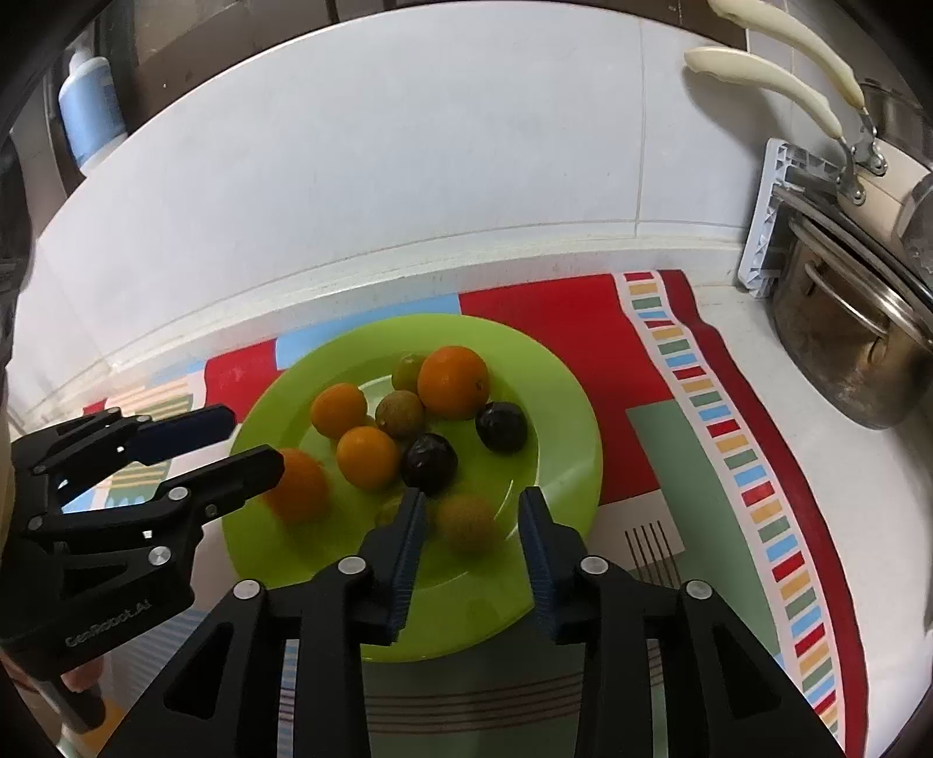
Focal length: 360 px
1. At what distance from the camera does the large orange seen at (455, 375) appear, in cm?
Close to 18.4 cm.
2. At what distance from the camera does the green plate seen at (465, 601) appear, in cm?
Close to 13.3 cm.
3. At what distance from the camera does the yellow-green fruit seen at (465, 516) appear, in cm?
Close to 14.3 cm.
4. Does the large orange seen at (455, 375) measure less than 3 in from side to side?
Yes
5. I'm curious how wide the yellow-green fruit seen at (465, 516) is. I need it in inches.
I'd put it at 1.0 in.
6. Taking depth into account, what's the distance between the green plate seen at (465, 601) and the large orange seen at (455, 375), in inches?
Around 4.3 in, point to point.
